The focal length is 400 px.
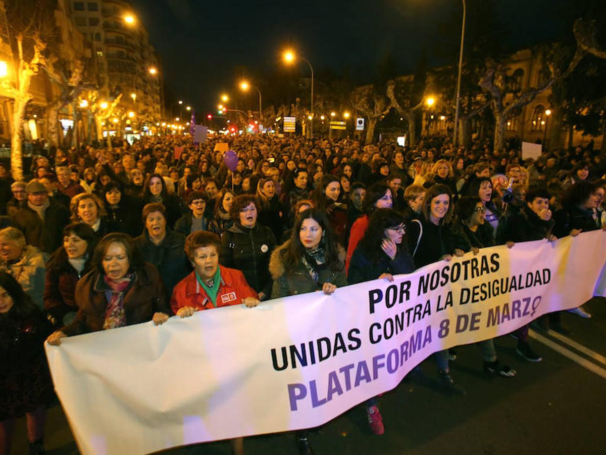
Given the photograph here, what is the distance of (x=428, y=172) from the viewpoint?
8.37m

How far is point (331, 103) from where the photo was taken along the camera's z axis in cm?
4893

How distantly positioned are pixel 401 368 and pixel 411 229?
1394 millimetres

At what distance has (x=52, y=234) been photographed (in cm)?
516

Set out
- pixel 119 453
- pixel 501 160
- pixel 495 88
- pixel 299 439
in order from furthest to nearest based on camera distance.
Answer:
pixel 495 88
pixel 501 160
pixel 299 439
pixel 119 453

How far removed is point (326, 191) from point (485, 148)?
67.0 ft

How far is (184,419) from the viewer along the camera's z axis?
2697 millimetres

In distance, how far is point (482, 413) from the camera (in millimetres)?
3583

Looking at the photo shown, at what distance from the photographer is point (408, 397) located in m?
3.81

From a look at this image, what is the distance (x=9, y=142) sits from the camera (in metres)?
23.2

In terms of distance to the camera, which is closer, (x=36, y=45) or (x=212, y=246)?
(x=212, y=246)

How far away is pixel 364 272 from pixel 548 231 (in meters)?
2.63

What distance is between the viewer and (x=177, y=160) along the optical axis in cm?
1561

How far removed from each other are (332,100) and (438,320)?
47888 millimetres

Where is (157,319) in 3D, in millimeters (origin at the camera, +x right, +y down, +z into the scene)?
(-940, 593, 2585)

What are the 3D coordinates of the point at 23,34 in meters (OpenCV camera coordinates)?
(-13.74, -9.47, 19.42)

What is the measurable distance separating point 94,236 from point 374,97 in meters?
38.0

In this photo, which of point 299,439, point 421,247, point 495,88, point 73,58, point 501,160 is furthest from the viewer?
point 73,58

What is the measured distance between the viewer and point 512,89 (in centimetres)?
3943

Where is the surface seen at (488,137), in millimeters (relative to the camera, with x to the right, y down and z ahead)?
(18611, -9075, 41379)

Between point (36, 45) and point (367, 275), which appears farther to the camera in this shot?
point (36, 45)

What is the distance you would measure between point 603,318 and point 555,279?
1.59 metres

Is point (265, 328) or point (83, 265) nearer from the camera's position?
point (265, 328)
